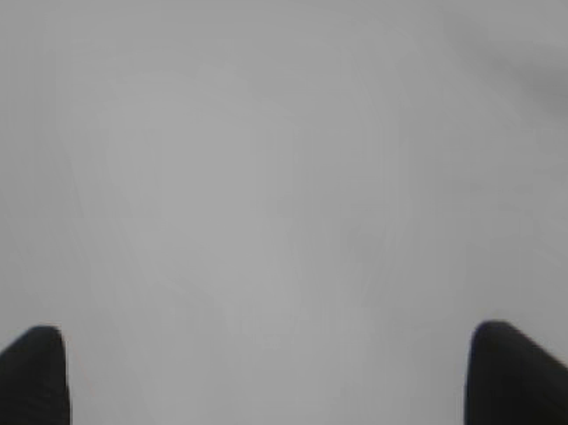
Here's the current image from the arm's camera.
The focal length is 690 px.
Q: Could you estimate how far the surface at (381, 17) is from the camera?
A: 0.59 meters
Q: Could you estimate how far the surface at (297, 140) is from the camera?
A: 0.49 meters
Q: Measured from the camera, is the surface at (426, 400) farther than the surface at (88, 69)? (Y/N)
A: N
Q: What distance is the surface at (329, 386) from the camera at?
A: 0.37 meters
